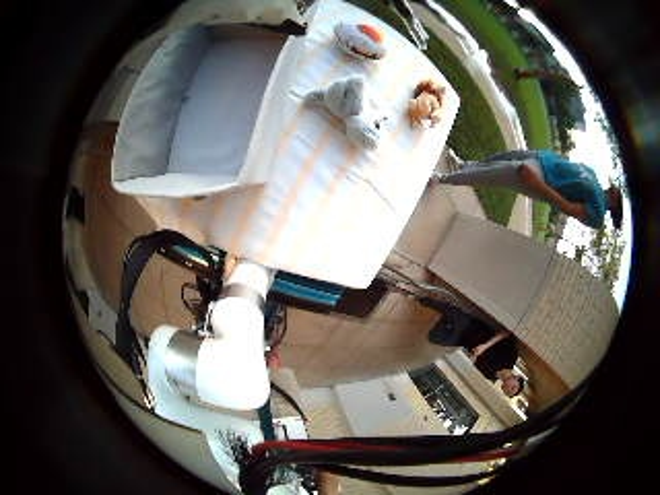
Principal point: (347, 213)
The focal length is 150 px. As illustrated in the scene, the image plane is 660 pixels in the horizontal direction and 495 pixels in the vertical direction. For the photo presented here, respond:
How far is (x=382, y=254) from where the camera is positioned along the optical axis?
40.9 centimetres

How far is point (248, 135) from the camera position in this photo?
22.3 cm

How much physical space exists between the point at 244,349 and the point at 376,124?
0.399 m

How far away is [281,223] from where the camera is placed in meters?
0.301

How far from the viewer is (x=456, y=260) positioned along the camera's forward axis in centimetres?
140.3

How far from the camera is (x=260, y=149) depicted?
17.0 cm

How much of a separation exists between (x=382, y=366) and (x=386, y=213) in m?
3.550

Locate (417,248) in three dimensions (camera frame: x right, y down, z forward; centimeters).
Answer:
(79.1, 21.6, 152.8)

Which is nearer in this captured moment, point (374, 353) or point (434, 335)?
point (434, 335)

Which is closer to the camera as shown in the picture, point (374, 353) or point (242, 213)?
point (242, 213)

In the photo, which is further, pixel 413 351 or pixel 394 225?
pixel 413 351

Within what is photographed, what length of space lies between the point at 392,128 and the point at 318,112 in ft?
0.574

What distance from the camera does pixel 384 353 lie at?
7.169 ft

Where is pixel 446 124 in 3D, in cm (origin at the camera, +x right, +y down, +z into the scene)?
(31.7, -31.6, 35.7)

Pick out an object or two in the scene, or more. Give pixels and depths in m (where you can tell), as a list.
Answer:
- low stone wall (516, 279)
- grey plush toy (347, 100): 0.209 m
- small brown teddy (427, 104): 0.256 m
- round orange-and-white toy (361, 38)
- pale grey fabric container (196, 104)
- tan tiled patio floor (341, 331): 1.597 m

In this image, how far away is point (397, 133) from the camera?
31.9 cm

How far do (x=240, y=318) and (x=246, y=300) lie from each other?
43 millimetres

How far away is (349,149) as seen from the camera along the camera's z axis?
299 millimetres
